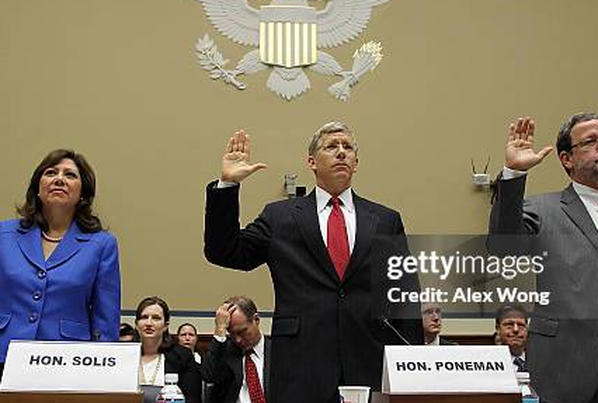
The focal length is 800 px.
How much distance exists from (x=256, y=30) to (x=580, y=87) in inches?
120

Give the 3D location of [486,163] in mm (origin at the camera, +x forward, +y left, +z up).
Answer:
(7177, -1691, 343)

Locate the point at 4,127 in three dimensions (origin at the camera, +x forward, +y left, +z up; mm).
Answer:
(6986, 2596, 657)

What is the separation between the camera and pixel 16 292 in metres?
2.21

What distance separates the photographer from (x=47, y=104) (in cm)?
706

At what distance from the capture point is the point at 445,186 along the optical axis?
7.15 meters

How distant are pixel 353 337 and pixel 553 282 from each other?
1.86 feet

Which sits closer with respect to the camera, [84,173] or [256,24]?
[84,173]

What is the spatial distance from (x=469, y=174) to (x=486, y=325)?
15.3 feet

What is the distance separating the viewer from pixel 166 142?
7113 millimetres

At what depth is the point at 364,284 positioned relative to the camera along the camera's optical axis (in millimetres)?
2339

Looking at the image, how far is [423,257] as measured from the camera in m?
1.58

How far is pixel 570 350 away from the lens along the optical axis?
2.11m

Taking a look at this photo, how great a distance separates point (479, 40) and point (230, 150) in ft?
18.1

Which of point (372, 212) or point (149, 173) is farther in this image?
point (149, 173)

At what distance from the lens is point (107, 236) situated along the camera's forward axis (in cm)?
235

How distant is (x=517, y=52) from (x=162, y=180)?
3480 millimetres

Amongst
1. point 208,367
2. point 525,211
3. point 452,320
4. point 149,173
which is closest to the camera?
point 452,320

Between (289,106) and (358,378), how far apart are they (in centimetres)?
521

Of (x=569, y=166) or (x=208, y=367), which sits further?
(x=208, y=367)

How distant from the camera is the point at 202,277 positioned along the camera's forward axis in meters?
6.88

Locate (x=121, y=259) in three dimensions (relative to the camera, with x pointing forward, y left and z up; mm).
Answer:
(6877, 1535, -497)

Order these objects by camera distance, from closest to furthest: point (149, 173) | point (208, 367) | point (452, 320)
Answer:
point (452, 320) < point (208, 367) < point (149, 173)
